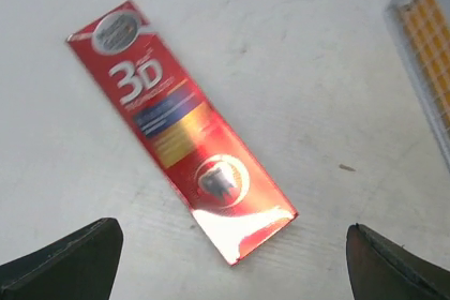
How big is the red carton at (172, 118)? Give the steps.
Physical size: about 19.2 cm
Endpoints: (97, 19), (265, 240)
Size in the image = sqrt((265 - 97)^2 + (240 - 19)^2) = 278 px
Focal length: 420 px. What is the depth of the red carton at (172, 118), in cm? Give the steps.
Distance from the camera = focal length * physical size / size in the image = 420 * 19.2 / 278 = 29.0 cm
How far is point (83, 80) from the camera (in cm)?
32.6
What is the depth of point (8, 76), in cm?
32.4
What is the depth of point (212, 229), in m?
0.267
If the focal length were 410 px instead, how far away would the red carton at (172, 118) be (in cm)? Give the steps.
Distance from the camera = focal length * physical size / size in the image = 410 * 19.2 / 278 = 28.3 cm
